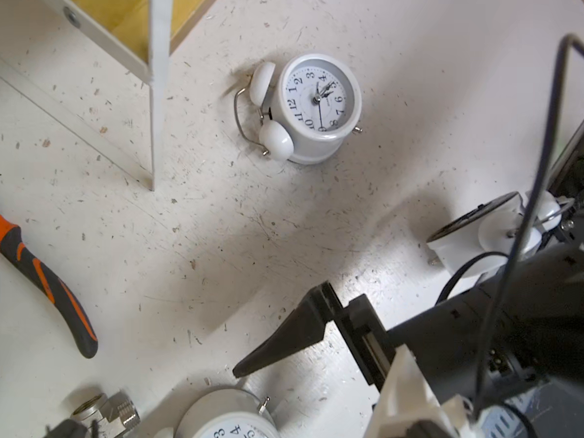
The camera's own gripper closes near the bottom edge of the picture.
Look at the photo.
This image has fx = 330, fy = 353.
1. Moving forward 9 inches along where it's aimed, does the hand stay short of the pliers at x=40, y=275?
Nope.
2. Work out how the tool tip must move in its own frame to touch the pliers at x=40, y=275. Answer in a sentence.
The hand-frame displacement from the fingertips to the pliers at x=40, y=275 is 149 millimetres to the left, 33 millimetres down and 141 millimetres forward.
